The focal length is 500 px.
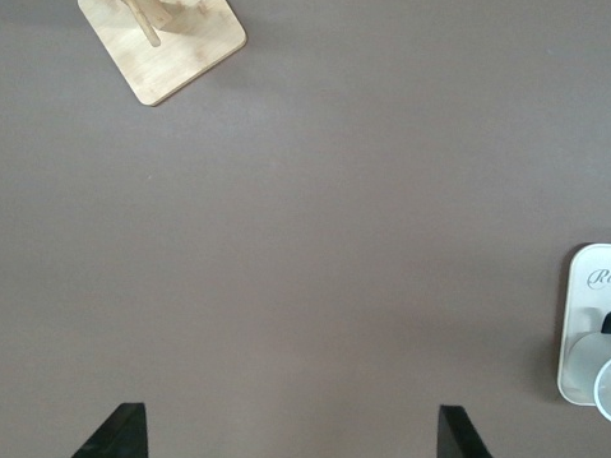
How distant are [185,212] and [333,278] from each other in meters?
0.21

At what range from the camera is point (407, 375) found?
663 millimetres

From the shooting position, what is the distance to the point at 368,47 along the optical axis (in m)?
0.62

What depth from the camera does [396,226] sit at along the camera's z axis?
2.113ft

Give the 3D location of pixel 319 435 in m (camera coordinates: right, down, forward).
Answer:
(0.020, 0.290, 0.681)

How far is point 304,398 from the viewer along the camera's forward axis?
2.223 ft

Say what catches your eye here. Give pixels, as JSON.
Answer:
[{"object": "rack", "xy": [160, 17]}]

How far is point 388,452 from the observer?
2.219 ft

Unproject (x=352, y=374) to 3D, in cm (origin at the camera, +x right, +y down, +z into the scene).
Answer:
(6.5, 19.9, 66.9)

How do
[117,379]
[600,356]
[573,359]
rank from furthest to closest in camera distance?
[117,379] > [573,359] > [600,356]

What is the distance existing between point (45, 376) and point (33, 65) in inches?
16.71

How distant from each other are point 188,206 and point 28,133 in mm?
232

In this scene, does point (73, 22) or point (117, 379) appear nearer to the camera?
point (73, 22)

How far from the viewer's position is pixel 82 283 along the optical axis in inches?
26.93

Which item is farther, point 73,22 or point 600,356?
point 73,22

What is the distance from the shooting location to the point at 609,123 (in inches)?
23.99

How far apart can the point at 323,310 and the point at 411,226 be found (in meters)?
0.16

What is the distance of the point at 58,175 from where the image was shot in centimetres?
67.1
